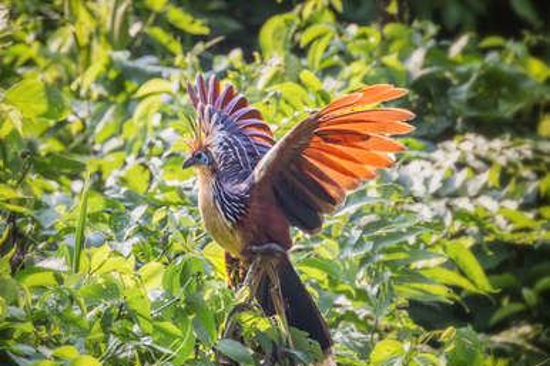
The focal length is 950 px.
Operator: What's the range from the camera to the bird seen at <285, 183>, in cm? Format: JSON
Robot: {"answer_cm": 200.9}
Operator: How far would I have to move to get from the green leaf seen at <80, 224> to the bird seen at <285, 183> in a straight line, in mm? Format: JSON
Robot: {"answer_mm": 440}
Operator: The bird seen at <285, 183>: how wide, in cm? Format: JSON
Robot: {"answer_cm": 42.2}
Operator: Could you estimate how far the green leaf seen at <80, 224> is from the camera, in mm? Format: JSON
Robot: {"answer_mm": 1894}
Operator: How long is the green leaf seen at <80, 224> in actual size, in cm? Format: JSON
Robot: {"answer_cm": 19.9}
